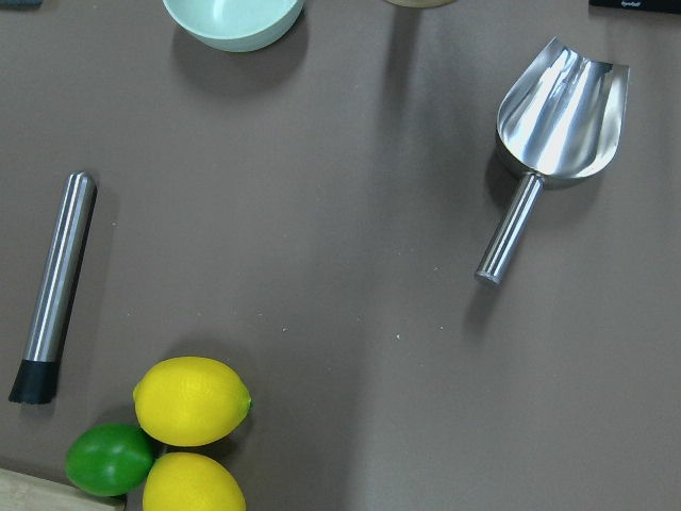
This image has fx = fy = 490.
Query: Tell me the distance from the viewpoint to the spot at (272, 405).
a: 41.2 cm
b: 25.2 cm
Result: a
Query: Along the viewing direction, how far away is the spot at (384, 461)?
a: 39.5 cm
b: 11.7 cm
c: 6.4 cm
d: 21.5 cm
Result: a
Query: Distance of the spot at (322, 81) relative to the spot at (384, 461)?
a: 19.1 cm
b: 10.7 cm
c: 34.0 cm
Result: c
Query: Give the depth of the spot at (322, 81) relative to the camera.
a: 93.1 cm
b: 46.3 cm
Result: b
Query: the depth at the spot at (574, 21)?
a: 45.0 cm
b: 8.6 cm
c: 15.0 cm
d: 26.0 cm
Result: a
